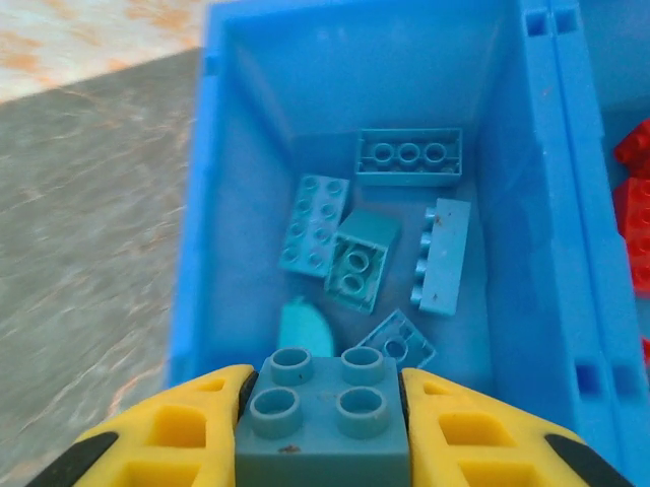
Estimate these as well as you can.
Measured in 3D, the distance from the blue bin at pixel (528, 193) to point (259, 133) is 0.15 m.
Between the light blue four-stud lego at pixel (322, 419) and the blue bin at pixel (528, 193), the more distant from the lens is the blue bin.
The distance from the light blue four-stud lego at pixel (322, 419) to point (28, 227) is 0.35 m.
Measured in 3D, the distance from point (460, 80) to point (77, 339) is 0.31 m.
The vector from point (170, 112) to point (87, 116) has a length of 0.08 m.
